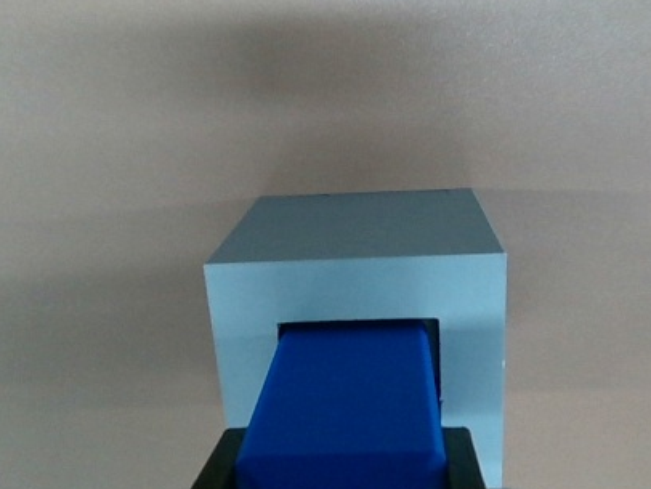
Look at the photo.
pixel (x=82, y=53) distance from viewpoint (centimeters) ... 24.9
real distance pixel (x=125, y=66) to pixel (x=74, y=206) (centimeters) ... 6.3
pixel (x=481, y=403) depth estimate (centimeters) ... 19.3
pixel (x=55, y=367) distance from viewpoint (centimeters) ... 29.3
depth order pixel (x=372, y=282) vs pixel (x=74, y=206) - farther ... pixel (x=74, y=206)
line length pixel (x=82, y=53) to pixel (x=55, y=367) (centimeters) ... 14.0
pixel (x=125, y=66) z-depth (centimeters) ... 24.9
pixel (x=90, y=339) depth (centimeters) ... 28.7
